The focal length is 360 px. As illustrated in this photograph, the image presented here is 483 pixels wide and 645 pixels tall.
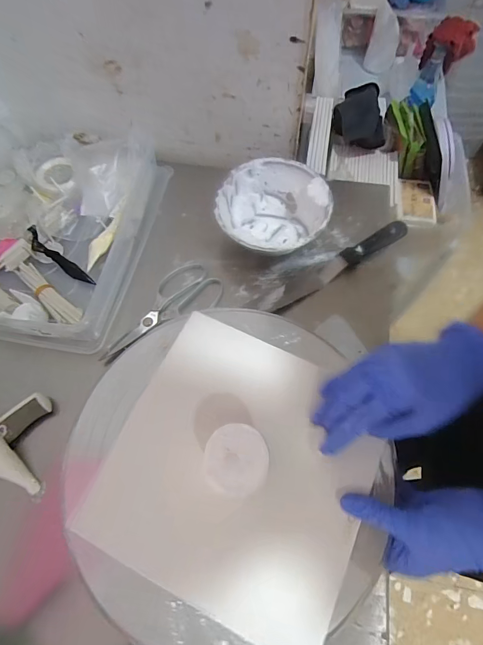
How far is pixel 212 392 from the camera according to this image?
0.331 m

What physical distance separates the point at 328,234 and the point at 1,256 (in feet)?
1.634

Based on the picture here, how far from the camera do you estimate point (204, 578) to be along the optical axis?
0.905 feet

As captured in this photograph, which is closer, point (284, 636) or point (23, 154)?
point (284, 636)

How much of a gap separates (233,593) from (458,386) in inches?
9.23

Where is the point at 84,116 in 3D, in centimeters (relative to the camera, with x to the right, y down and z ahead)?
(-26.7, -35.0, 61.4)

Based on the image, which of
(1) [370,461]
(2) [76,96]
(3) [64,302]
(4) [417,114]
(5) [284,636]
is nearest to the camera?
(5) [284,636]

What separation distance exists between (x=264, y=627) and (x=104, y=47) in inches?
26.98

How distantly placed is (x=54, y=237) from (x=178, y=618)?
1.685 feet

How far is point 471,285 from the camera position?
1.390 meters

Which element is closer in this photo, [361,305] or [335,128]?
[361,305]

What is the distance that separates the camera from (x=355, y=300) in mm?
544

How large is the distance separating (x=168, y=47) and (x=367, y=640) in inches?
29.25

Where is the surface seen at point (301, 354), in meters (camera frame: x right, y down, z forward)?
(0.059, 0.031, 0.353)

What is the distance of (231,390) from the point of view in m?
0.333

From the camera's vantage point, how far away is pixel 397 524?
0.912 ft

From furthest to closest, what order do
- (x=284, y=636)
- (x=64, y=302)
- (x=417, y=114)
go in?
(x=417, y=114), (x=64, y=302), (x=284, y=636)

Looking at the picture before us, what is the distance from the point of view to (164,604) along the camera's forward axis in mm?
271

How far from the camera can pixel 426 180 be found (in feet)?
2.550

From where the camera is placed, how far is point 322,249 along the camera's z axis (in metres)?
0.574

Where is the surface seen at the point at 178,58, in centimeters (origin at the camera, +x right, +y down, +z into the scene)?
(-8.8, -36.7, 50.3)

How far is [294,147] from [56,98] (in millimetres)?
397

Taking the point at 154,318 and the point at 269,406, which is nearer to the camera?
the point at 269,406
